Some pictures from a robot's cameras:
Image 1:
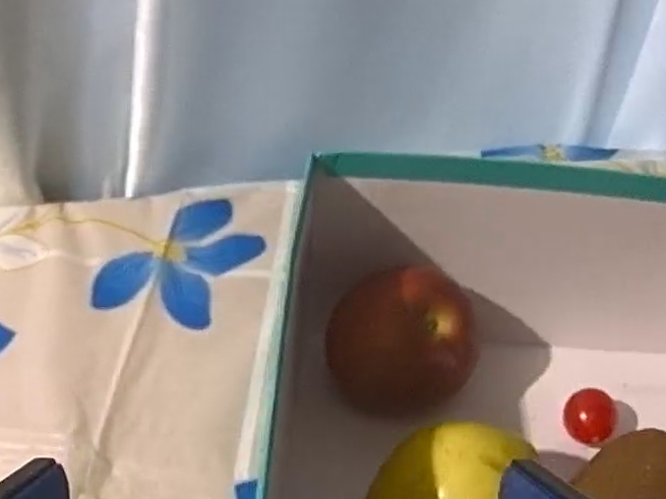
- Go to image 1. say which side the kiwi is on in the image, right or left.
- right
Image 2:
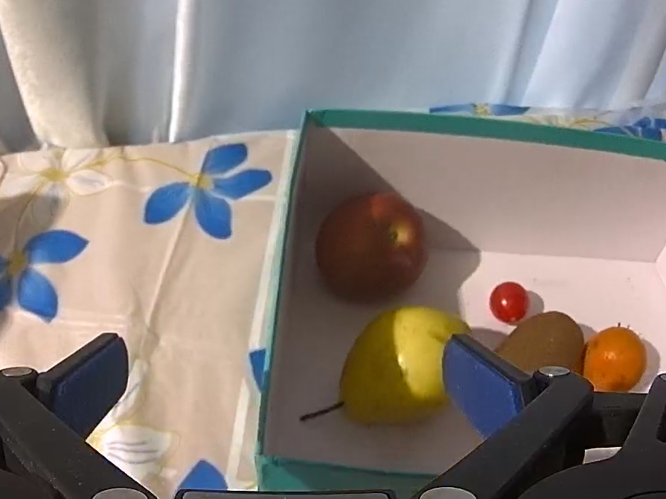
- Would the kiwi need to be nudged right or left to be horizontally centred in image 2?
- left
